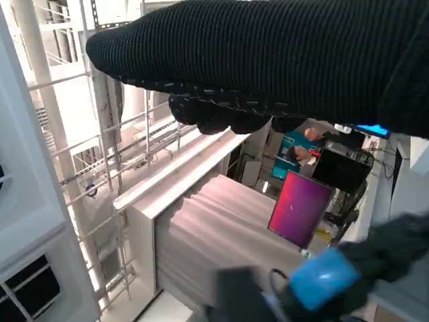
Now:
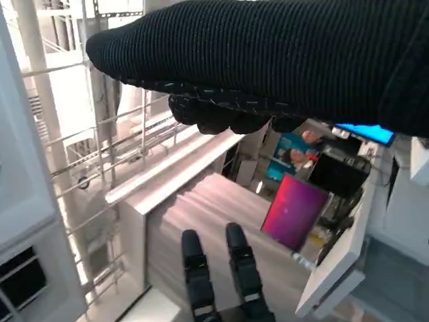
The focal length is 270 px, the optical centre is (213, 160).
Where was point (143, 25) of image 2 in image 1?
on the gripper
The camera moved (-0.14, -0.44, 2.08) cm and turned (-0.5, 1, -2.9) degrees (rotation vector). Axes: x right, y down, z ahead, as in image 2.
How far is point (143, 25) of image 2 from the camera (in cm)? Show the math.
Match in image 1: it moves with the camera, so can't triangulate
Depth ~ 7.5 cm
